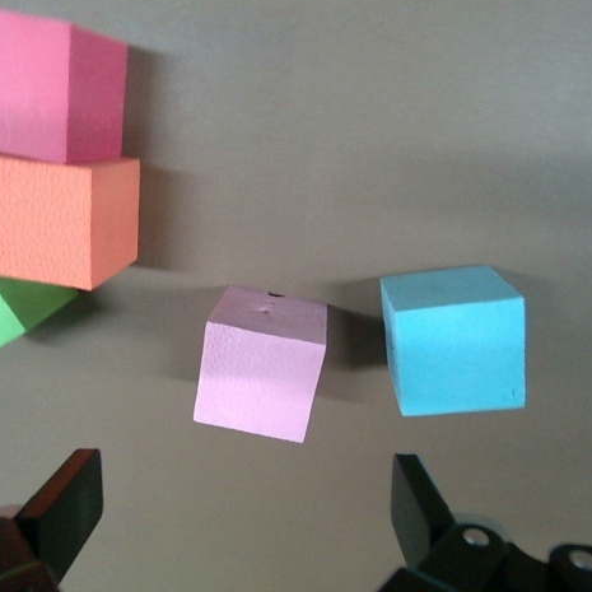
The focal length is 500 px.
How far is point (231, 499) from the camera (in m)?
0.35
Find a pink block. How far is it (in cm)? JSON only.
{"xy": [260, 363], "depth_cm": 24.8}
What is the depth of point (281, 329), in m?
0.25
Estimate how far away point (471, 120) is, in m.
0.26
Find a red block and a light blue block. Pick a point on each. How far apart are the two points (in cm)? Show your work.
Red block: at (31, 79), depth ≈ 21.8 cm
Light blue block: at (455, 339), depth ≈ 23.8 cm
Offset across the image ≈ 22.8 cm
Depth offset = 23.8 - 21.8 = 2.0 cm
Distance = sqrt(offset across the image^2 + depth offset^2) = sqrt(22.8^2 + 2.0^2) = 22.9 cm
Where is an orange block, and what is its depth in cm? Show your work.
Pixel: (56, 220)
Opposite edges: (52, 284), (56, 165)
Apparent size = sqrt((56 - 52)^2 + (284 - 165)^2) = 119 px
True size ≈ 5.8 cm
Depth = focal length * true size / apparent size = 500 * 5.8 / 119 = 24.4 cm
